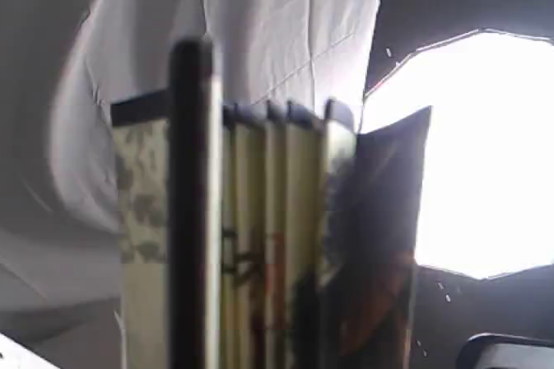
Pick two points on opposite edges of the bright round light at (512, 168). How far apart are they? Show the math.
True size ≈ 78.6 cm
Opposite edges: (456, 37), (553, 263)
Size in the image = √((553 − 456)² + (263 − 37)²) = 246 px
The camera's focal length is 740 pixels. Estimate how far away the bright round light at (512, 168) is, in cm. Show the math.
Depth = focal length × true size ÷ size in the image = 740 × 78.6 ÷ 246 = 236.4 cm
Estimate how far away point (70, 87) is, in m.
1.495
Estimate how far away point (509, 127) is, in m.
2.364
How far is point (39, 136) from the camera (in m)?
1.562
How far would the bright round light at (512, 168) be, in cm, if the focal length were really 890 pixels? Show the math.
Depth = focal length × true size ÷ size in the image = 890 × 78.6 ÷ 246 = 284.4 cm
